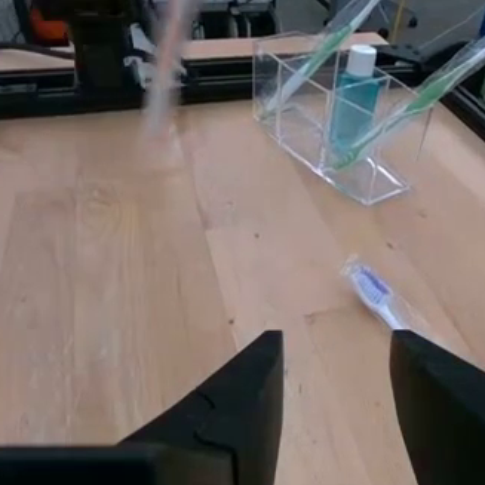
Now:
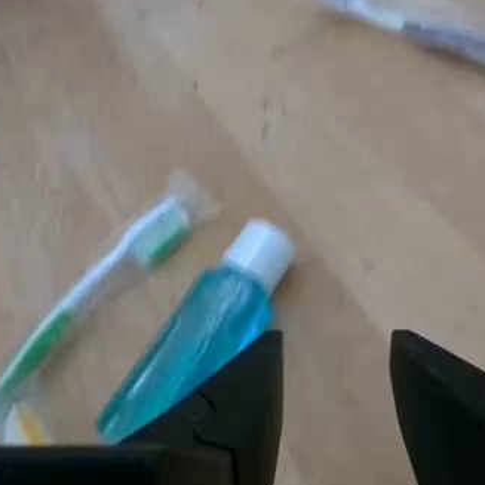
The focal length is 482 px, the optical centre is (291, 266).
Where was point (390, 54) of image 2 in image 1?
hidden
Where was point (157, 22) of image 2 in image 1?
[215, 237]
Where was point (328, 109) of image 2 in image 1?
[337, 400]
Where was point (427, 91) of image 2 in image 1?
hidden
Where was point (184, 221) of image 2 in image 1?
hidden
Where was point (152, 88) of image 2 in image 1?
[193, 305]
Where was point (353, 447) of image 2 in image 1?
out of view
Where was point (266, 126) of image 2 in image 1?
hidden
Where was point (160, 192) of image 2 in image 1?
hidden
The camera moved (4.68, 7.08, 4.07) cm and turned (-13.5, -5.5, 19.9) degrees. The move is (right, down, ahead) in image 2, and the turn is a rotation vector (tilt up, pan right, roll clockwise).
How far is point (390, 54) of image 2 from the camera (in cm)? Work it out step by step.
Same point in image 1: hidden, so can't triangulate
Estimated depth ≈ 24.4 cm
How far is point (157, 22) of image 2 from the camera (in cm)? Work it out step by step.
Same point in image 1: (215, 237)
Lens distortion: small
Corrected for the turn = (215, 237) rotated by (13.5, 5.5, -19.9) degrees = (234, 143)
Shift in y = 143 - 22 = 121 px
Pixels from centre = 143 - 266 = -123 px
Depth = (focal length · move down - pixels from centre · move ahead) / shift = (482 · 7.08 - (-123) · 4.07) / 121 = (3412.56 - (-500.61)) / 121 = 3913.17 / 121 = 32.3 cm
